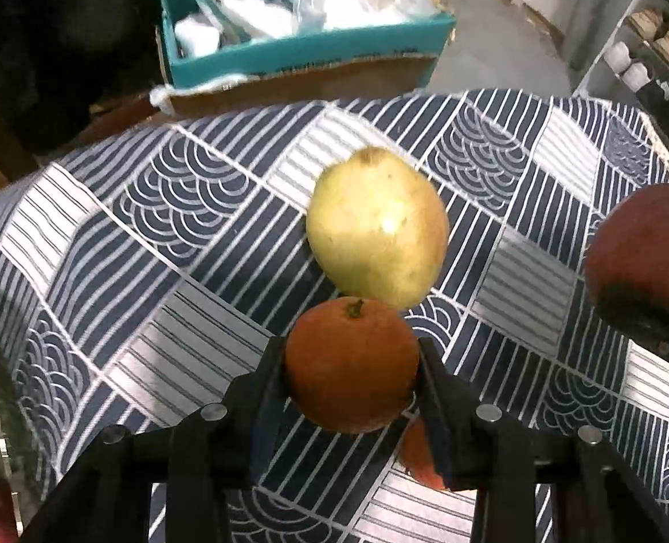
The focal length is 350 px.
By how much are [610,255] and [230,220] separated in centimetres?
19.4

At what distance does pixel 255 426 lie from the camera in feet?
0.25

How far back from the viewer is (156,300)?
0.571 feet

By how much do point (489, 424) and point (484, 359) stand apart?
136 mm

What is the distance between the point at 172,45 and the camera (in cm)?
29.8

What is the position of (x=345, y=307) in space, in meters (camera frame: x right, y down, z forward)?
(0.004, 0.011, 0.109)

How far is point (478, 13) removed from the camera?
1054 millimetres

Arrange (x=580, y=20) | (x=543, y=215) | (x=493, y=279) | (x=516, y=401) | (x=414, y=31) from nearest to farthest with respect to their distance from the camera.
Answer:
(x=516, y=401)
(x=493, y=279)
(x=543, y=215)
(x=414, y=31)
(x=580, y=20)

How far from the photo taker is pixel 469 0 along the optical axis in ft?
3.61

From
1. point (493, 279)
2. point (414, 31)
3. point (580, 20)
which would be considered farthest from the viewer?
point (580, 20)

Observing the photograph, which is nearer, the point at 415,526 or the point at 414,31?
the point at 415,526

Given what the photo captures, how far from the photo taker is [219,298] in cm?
18.4

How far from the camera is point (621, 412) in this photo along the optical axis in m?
0.18

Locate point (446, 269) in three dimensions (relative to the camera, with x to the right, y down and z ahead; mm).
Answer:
(70, -1, 213)

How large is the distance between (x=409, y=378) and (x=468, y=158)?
0.19m

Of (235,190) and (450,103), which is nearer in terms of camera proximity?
(235,190)

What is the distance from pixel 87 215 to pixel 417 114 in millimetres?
232

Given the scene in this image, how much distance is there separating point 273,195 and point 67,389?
0.548 feet

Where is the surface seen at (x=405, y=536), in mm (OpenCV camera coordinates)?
(36, 143, 147)

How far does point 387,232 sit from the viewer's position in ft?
0.49

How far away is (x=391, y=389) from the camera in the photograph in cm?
9.8

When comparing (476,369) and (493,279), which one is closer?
(476,369)

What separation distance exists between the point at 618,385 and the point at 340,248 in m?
0.23
